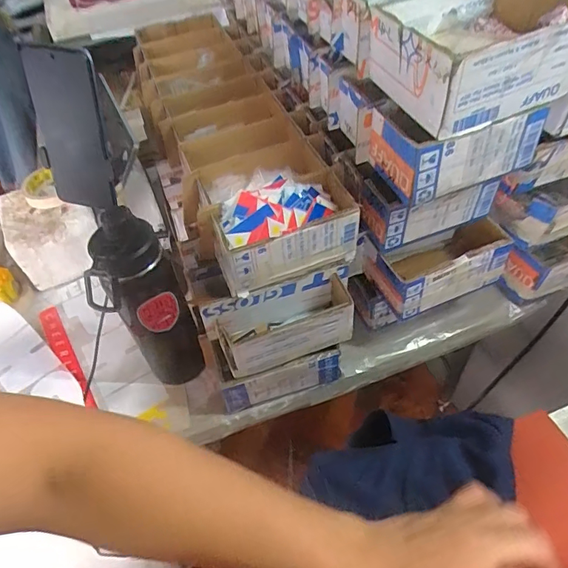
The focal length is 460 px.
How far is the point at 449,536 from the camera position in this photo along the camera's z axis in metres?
0.30

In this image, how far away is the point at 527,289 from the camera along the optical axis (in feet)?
2.17

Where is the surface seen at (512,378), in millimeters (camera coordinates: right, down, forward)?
(451, 186, 904)

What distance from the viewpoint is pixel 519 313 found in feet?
2.24

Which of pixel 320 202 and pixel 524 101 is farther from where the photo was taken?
pixel 320 202

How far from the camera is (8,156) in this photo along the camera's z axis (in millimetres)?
1607

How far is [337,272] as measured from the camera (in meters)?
0.56

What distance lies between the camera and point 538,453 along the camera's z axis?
0.42 m

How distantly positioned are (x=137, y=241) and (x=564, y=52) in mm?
430

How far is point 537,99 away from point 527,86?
27mm

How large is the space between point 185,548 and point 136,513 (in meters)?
0.04

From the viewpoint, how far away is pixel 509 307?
67.9 centimetres

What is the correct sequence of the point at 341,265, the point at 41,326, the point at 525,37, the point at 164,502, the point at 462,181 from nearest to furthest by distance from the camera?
1. the point at 164,502
2. the point at 525,37
3. the point at 462,181
4. the point at 341,265
5. the point at 41,326

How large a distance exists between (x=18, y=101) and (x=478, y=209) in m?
1.27

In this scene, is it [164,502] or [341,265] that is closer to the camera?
[164,502]

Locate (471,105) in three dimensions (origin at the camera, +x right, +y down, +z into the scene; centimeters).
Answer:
(16.6, -15.9, 40.7)

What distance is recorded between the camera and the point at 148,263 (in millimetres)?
466

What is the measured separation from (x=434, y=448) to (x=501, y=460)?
5.4cm

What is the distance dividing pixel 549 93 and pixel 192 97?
19.48 inches

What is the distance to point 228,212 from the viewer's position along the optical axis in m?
0.51

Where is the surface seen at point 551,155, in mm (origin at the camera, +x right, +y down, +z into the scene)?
(315, -151, 539)

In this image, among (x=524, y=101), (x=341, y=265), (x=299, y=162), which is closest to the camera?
(x=524, y=101)

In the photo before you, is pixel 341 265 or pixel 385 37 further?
pixel 341 265
